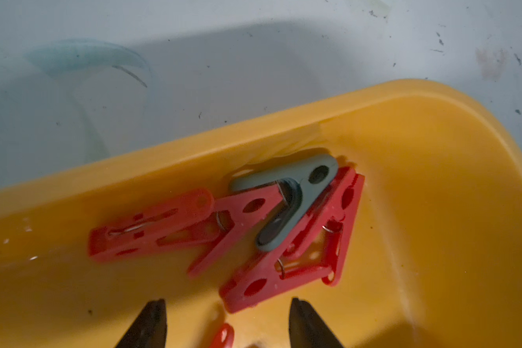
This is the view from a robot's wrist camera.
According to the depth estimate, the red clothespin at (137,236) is 11 centimeters from the camera.
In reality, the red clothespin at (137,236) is 2 centimeters wide.
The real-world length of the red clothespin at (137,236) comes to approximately 5 centimeters.
